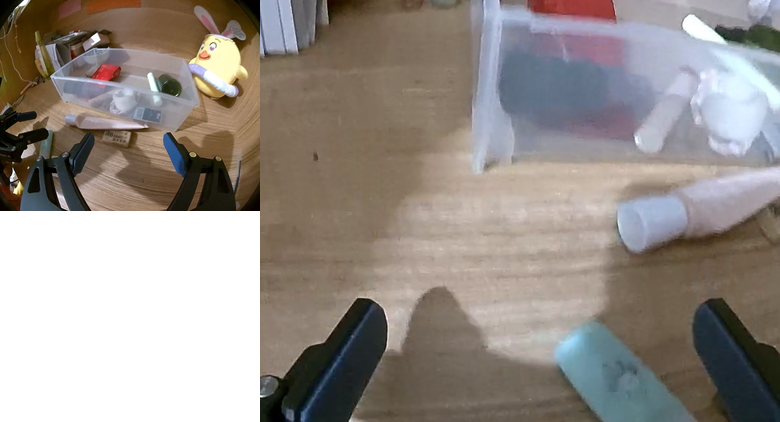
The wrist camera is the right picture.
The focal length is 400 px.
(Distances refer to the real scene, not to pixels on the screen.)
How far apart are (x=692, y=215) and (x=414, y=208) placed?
0.386 feet

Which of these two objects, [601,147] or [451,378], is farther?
[601,147]

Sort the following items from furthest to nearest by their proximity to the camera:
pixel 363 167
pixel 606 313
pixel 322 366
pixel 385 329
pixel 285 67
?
pixel 285 67 → pixel 363 167 → pixel 606 313 → pixel 385 329 → pixel 322 366

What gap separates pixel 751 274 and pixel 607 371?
9.5 cm

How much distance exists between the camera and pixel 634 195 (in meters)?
0.184

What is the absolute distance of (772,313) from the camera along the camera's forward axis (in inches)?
6.05

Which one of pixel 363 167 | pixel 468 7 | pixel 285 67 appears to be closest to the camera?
pixel 363 167

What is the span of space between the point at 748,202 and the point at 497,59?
5.38 inches

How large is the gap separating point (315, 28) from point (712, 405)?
31.9 centimetres

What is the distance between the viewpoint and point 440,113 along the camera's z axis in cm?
19.9

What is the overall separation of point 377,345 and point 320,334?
1.53 inches

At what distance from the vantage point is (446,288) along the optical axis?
0.480 ft

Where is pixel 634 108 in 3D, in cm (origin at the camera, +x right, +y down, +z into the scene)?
(4.9, -4.4, 16.2)

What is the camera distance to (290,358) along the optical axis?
12.0 cm

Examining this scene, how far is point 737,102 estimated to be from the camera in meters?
0.163

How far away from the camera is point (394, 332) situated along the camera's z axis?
133 mm

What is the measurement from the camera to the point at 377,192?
0.547 ft

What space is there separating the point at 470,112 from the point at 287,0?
134 mm

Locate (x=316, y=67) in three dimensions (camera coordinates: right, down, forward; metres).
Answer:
(-0.126, -0.086, 0.212)

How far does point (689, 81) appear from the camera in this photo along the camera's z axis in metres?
0.151

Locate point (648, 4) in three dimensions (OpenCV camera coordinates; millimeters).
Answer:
(100, -163, 274)

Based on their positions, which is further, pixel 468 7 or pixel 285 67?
pixel 468 7

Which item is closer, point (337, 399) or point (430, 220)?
point (337, 399)
